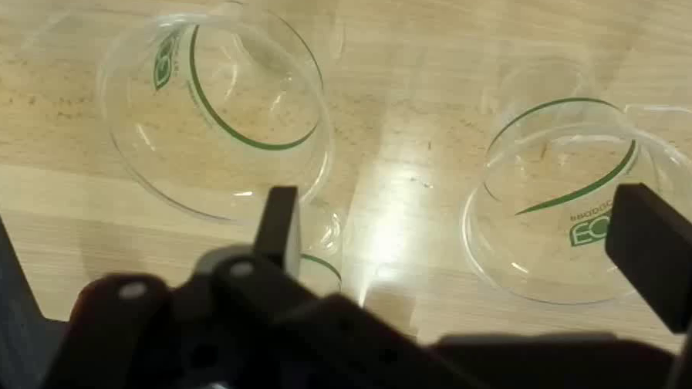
1. depth from camera for point column 510, row 252
Measure in centimeters.
37.3 centimeters
2. Is point column 247, row 265 at less than 7.8 centimeters from the camera? Return a boolean.
False
3. Can you tell how far point column 21, row 143 is from the camera? Measure in centimeters.
38.2 centimeters
4. So how far away from us is point column 373, row 35 in this picture? Measure in centimeters.
29.8 centimeters
